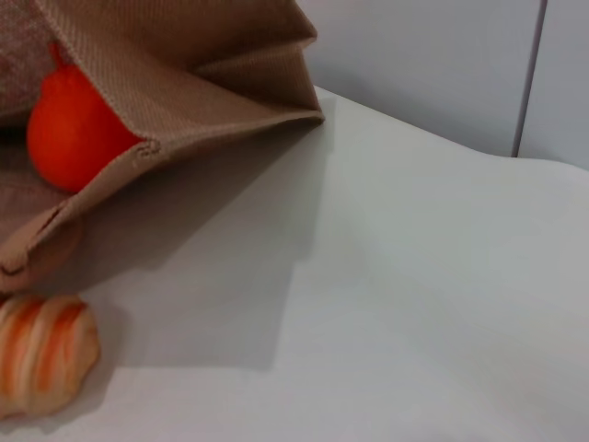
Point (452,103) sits 37 centimetres from the camera.
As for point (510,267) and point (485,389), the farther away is point (510,267).
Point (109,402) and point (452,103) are 27 centimetres apart.
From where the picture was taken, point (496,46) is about 33 centimetres away.
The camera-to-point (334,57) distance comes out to 43 centimetres.
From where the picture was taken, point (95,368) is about 27 centimetres away.
